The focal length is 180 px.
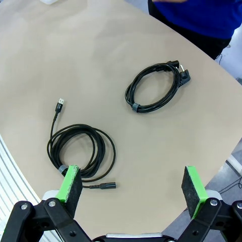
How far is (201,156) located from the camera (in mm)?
386

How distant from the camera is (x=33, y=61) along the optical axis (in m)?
0.500

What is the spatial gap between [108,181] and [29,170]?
0.192 meters

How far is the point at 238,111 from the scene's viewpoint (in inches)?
16.53

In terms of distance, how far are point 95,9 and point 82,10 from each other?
0.148ft

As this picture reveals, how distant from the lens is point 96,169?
0.377 meters

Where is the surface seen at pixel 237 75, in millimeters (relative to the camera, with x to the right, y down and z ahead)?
(1117, -440, 1466)

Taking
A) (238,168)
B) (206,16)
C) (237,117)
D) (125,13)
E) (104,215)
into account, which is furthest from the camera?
(238,168)

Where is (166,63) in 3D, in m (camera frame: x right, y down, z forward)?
(0.115, -0.148, 0.445)

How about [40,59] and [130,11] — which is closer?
[40,59]

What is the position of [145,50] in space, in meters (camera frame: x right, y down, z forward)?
(0.070, -0.201, 0.491)

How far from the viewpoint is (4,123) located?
0.435 metres

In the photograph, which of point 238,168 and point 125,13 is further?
point 238,168

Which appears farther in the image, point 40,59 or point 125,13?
point 125,13

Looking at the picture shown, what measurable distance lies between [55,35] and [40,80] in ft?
0.571

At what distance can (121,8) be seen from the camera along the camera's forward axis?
566 mm

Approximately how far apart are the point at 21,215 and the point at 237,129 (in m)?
0.480

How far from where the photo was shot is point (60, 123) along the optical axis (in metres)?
0.427

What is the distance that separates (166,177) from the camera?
1.231 ft

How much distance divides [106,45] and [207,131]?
1.195 feet

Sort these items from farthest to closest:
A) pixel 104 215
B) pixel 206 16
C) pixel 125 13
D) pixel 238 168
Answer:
pixel 238 168 > pixel 125 13 > pixel 206 16 > pixel 104 215

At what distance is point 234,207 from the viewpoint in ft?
0.259

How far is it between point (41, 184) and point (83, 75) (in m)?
0.295
